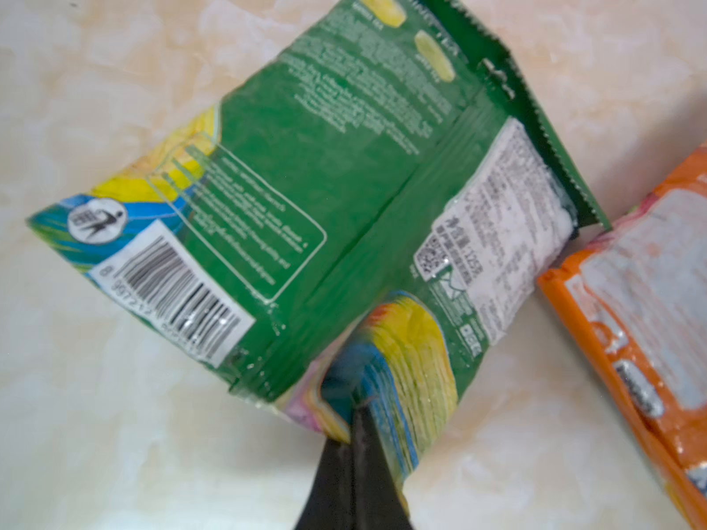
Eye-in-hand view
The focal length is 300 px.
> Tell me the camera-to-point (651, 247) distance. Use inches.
Close to 4.4 inches.
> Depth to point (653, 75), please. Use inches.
I'd say 6.2 inches.
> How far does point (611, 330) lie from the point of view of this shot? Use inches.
It's about 4.2 inches away.
